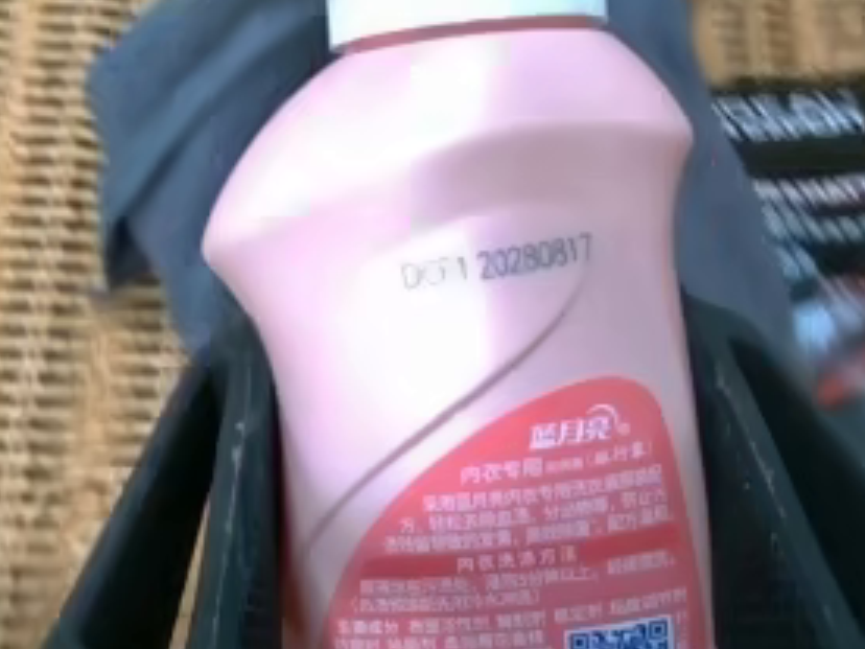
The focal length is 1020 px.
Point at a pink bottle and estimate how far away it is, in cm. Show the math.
Location: (443, 249)
Opposite edges: (276, 386), (685, 353)
Span in the image = sqrt((685 - 276)**2 + (386 - 353)**2) = 410 px
True span ~ 4.1 cm
Depth = focal length * true span / span in the image = 1020 * 4.1 / 410 = 10.2 cm
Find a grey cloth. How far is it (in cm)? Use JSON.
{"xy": [217, 51], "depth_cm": 19.8}
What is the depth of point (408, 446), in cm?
9.5
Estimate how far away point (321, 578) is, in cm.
10.0
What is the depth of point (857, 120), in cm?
24.7
